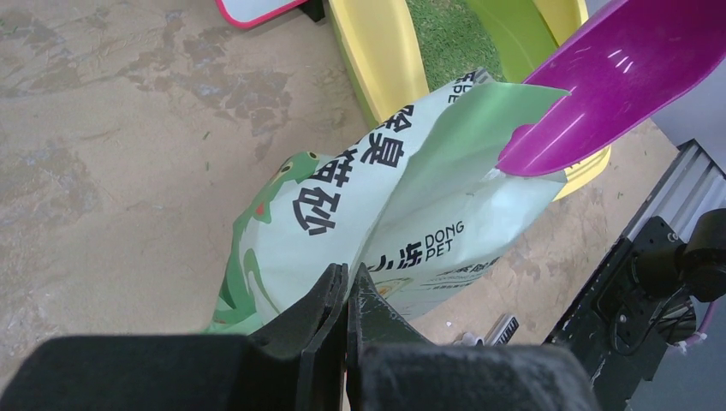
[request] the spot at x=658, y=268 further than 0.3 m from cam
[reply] yes
